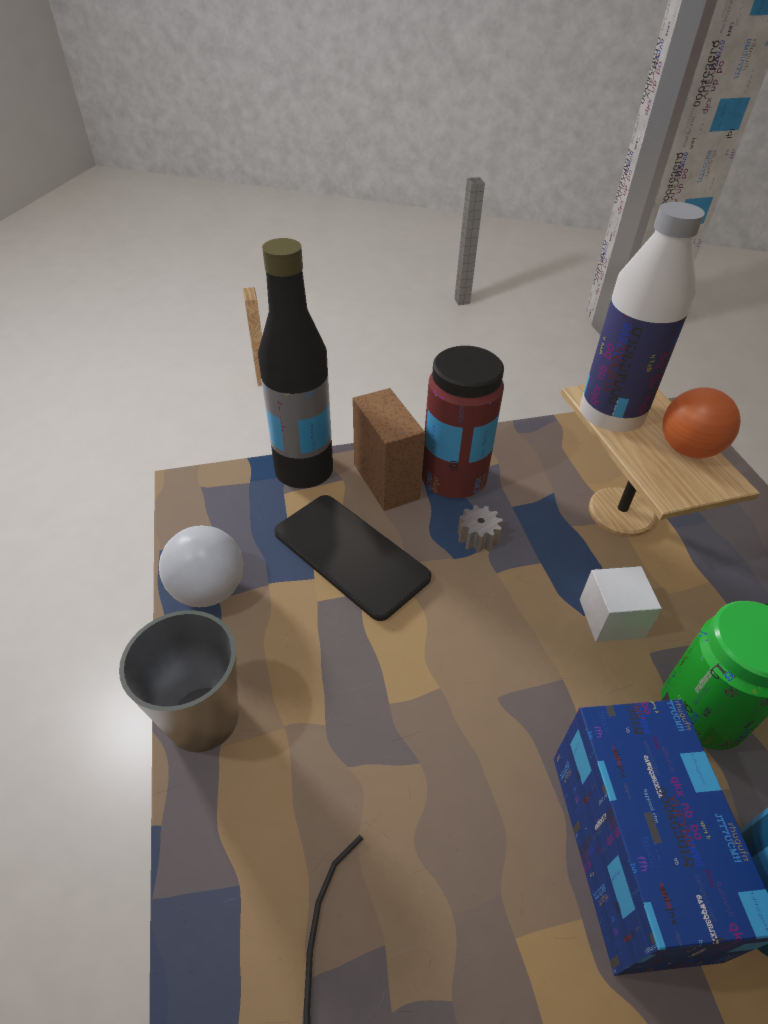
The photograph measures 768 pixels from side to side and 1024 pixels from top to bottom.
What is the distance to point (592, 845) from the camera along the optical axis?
1.282 feet

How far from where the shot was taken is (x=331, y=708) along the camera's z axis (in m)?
0.480

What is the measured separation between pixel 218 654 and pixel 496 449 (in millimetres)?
372

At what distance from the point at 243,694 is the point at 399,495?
0.234 metres

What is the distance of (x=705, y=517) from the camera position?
62.2 cm

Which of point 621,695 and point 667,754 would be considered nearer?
point 667,754

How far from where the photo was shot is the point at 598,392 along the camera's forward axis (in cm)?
54.1

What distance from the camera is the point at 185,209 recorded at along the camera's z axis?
130.84 inches

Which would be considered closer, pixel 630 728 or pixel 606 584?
pixel 630 728

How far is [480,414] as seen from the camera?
55.4 centimetres

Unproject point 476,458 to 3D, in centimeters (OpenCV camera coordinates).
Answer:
(8.5, -4.9, 59.2)

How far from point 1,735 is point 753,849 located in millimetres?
1488

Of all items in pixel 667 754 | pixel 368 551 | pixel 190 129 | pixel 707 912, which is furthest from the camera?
pixel 190 129

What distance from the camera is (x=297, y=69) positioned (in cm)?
309.9

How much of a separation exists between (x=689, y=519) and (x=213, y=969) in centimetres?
53.2

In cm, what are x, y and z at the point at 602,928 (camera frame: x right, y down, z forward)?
(13.0, 24.8, 38.2)

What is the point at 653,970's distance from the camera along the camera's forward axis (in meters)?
0.368
